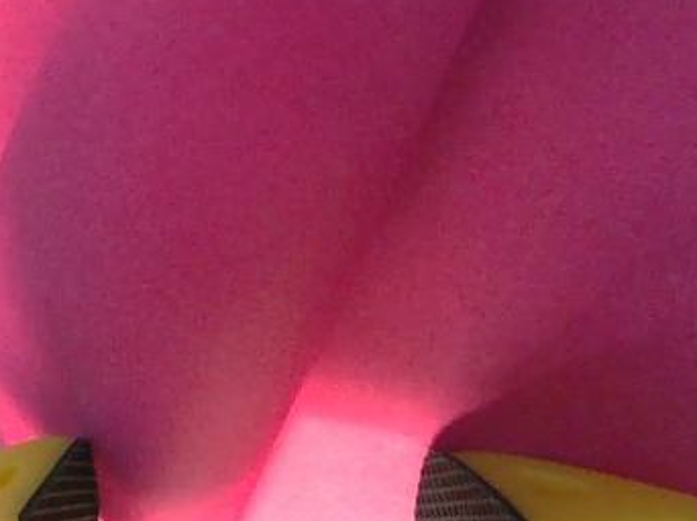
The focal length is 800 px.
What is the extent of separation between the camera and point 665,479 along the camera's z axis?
0.277 feet

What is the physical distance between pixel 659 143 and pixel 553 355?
0.024m

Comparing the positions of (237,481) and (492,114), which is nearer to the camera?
(492,114)

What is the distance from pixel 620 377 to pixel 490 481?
0.016 m

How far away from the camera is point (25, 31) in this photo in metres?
0.084

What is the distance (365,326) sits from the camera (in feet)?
0.288

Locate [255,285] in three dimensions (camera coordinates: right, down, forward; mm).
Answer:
(-10, 2, 81)

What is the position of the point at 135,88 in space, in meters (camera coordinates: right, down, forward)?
(-0.021, -0.017, 0.075)

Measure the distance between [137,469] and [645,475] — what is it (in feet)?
0.181

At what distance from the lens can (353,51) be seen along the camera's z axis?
0.225 feet

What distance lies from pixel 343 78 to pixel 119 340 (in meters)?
0.040

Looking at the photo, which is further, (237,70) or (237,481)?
(237,481)

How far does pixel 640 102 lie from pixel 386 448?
0.156ft

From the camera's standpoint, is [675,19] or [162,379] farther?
[162,379]

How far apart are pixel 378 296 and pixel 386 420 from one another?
0.016m

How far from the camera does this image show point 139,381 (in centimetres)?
8.9

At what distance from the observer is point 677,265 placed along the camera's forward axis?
75 millimetres

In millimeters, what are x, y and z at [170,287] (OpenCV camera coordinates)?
(-19, 3, 83)

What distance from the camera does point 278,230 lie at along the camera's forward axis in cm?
7.8

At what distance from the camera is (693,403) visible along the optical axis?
0.080 m

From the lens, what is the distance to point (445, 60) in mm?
70
